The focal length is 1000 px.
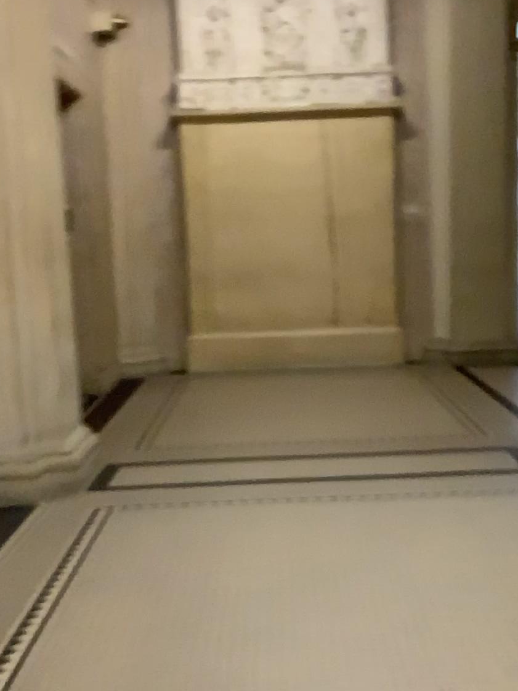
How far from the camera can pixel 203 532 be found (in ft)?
15.5

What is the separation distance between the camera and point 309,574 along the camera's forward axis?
13.5 feet

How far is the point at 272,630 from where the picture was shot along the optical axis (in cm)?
356

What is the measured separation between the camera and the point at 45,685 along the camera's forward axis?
10.5 ft

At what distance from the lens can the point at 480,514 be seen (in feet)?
15.9

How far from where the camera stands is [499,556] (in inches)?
166

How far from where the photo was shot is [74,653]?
3449mm
